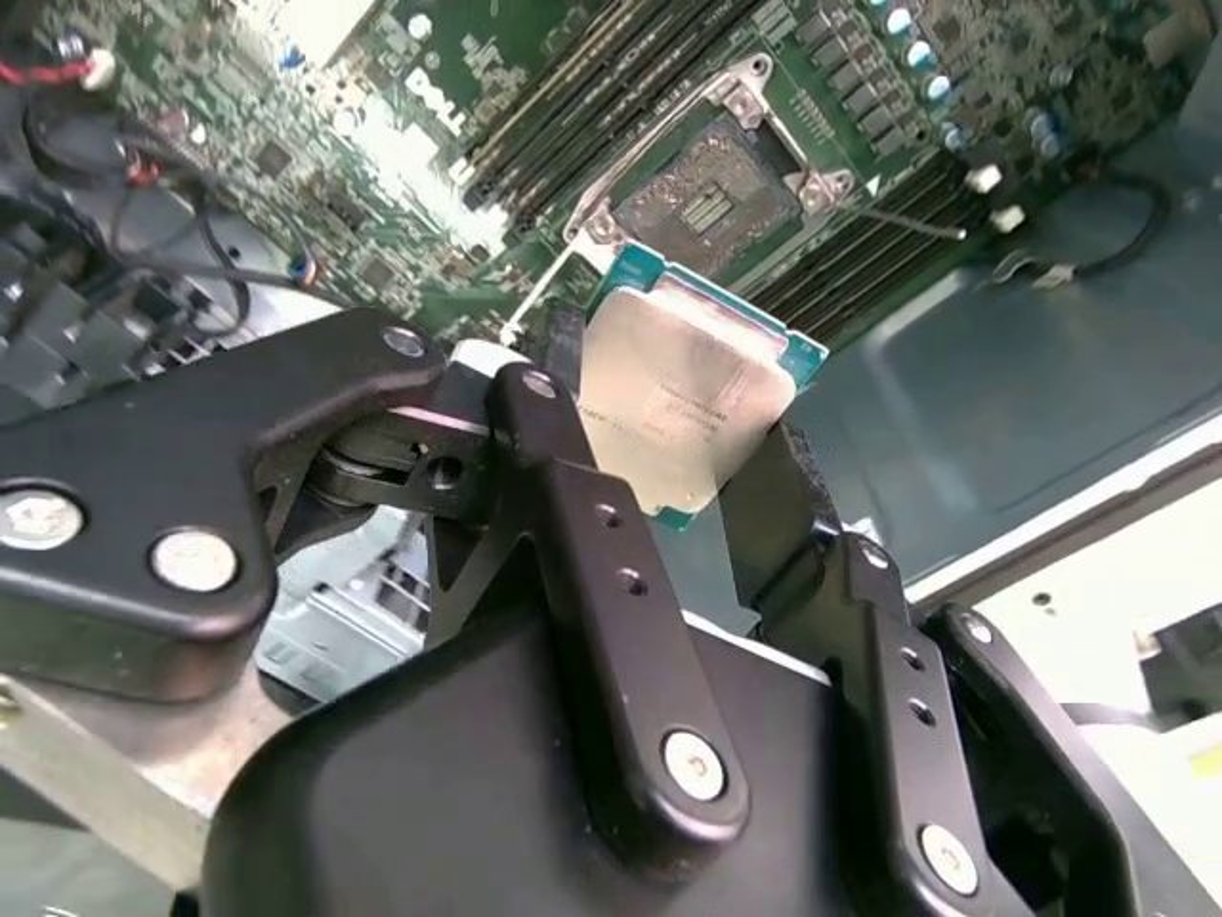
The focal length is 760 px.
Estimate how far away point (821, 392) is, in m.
0.34
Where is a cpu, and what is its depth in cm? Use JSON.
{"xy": [684, 407], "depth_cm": 14.7}
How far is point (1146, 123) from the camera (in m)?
0.29
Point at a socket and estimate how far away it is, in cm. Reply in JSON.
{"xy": [724, 191], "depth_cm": 30.2}
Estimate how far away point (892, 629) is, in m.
0.10
